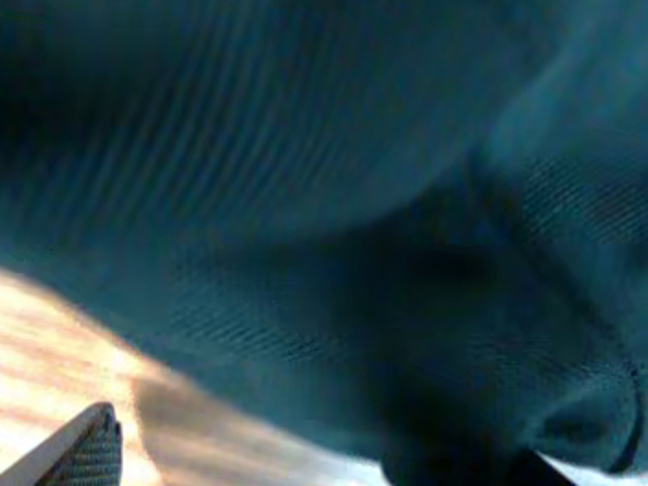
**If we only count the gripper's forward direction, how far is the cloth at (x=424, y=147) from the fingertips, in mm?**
Looks like 19 mm.

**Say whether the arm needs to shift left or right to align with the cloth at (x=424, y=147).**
I'd say right.

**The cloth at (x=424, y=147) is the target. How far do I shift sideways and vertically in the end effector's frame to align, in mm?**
You'd move 22 mm right and 42 mm up.

